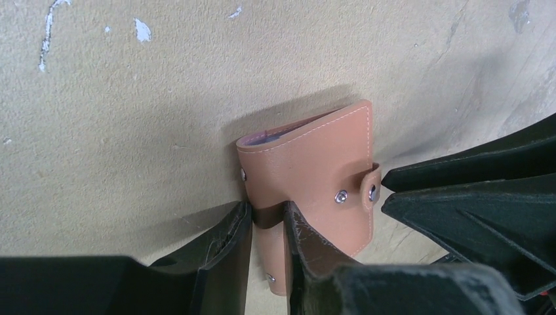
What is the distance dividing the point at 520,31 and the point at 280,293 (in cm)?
27.2

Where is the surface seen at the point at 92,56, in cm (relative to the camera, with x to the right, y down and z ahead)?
(-6.5, -3.6, 9.6)

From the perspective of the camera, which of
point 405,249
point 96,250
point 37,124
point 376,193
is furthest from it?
point 405,249

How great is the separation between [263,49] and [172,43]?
3.9 centimetres

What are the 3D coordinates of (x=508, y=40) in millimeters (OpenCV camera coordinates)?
(179, -95, 221)

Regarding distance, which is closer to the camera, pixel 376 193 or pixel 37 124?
pixel 37 124

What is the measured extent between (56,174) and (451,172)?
187mm

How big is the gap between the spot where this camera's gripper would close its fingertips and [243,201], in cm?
1.3

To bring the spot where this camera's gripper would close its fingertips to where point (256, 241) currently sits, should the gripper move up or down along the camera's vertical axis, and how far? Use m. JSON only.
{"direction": "down", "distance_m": 0.022}

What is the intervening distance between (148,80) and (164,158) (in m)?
0.033

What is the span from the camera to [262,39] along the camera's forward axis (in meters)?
0.123

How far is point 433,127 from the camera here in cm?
21.3

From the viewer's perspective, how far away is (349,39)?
14.6 cm

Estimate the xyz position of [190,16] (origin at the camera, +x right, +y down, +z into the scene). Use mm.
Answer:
(-35, -55, 106)

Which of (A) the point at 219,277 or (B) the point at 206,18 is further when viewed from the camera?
(B) the point at 206,18

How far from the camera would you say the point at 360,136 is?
0.511ft

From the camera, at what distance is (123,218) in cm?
12.1

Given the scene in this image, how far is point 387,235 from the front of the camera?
24.0cm

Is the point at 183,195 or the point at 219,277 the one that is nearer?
the point at 219,277

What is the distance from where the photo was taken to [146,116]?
11.1 cm

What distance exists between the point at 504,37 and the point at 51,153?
297mm

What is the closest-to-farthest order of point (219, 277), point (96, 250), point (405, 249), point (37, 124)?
point (219, 277), point (37, 124), point (96, 250), point (405, 249)

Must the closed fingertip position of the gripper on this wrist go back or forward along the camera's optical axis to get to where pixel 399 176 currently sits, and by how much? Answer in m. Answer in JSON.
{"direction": "forward", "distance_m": 0.019}

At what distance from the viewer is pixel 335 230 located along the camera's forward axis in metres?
0.172

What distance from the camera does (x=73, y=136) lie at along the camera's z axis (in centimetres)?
10.1

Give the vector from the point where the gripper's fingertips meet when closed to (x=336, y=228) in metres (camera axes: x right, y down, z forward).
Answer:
(0.040, 0.017, 0.023)
